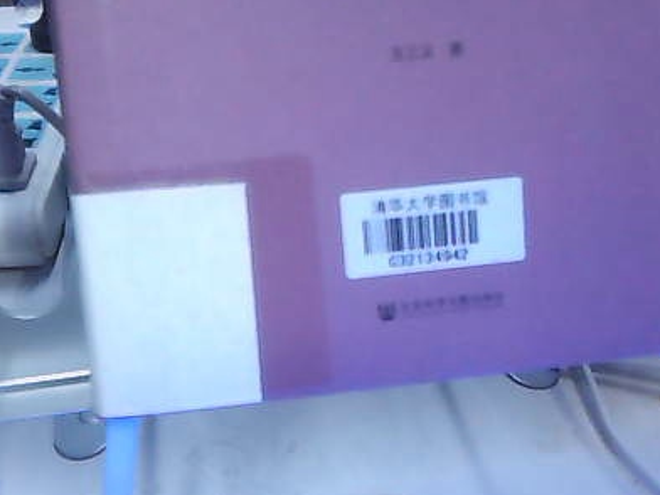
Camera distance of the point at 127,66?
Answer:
about 0.147 metres
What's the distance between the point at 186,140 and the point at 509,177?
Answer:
about 0.068 metres
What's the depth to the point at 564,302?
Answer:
about 0.170 metres
